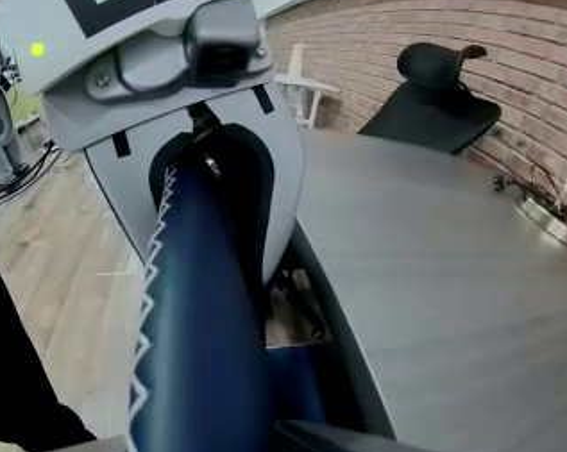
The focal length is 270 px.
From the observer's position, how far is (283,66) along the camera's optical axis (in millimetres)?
2805

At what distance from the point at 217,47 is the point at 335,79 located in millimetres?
1974

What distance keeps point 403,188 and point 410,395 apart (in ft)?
0.915

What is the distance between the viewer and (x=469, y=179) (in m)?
0.477

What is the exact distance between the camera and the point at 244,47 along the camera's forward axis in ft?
0.323

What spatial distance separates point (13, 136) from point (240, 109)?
117.77 inches

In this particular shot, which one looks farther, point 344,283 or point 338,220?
point 338,220

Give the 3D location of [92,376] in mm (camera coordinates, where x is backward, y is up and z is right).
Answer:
(-647, -470, -622)

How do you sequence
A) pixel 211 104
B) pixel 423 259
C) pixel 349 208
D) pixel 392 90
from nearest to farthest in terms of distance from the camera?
pixel 211 104
pixel 423 259
pixel 349 208
pixel 392 90

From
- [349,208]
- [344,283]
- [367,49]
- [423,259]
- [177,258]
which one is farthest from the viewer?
[367,49]

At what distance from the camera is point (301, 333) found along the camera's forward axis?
96.2cm

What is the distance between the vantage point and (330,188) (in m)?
0.292

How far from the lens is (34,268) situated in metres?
0.961

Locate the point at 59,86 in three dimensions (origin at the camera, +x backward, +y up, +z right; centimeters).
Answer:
(-8.8, 6.4, -8.9)

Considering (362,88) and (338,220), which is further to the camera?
(362,88)

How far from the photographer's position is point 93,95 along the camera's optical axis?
0.303ft

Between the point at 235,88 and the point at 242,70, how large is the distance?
0.012 m

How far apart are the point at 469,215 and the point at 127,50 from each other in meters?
0.379

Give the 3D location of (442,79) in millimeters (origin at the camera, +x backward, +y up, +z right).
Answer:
(-665, 401, 424)

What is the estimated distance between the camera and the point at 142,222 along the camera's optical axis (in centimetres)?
11.6

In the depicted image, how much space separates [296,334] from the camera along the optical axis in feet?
3.130

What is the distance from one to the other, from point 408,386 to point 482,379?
0.054 meters

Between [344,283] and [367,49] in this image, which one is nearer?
[344,283]
